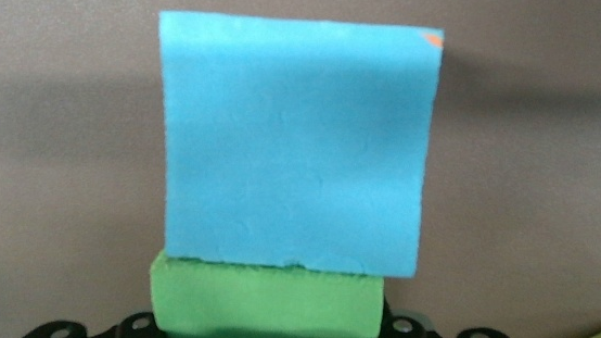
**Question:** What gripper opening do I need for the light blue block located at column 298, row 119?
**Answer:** 5.4 centimeters or so.

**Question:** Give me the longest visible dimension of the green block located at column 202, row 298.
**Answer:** Maybe 5.5 centimeters.

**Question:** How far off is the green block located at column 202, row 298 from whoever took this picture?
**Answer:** 9.9 centimeters, roughly.

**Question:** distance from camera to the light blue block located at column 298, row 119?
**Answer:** It's roughly 8.5 centimeters from the lens.

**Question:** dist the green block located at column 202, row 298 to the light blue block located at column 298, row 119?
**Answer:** It comes to 5.0 centimeters.

